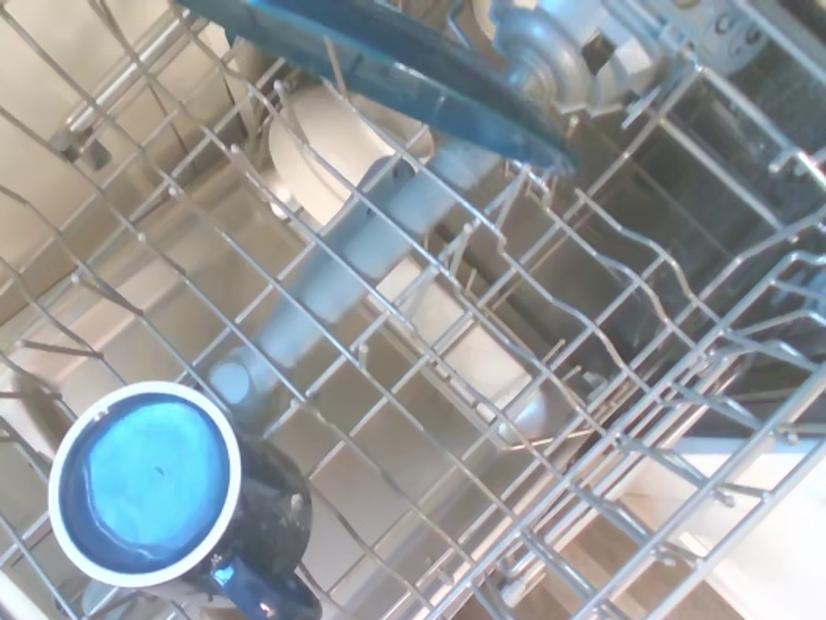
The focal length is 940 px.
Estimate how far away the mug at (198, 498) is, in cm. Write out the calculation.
True span ≈ 8.1 cm
Edge pixels: (169, 597), (223, 415)
Span in the image = √((223 − 169)² + (597 − 415)²) = 190 px
Depth = focal length × true span / span in the image = 940 × 8.1 / 190 = 40.1 cm
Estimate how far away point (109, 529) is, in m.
0.404
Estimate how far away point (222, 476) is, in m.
0.399
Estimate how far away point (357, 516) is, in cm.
80.0
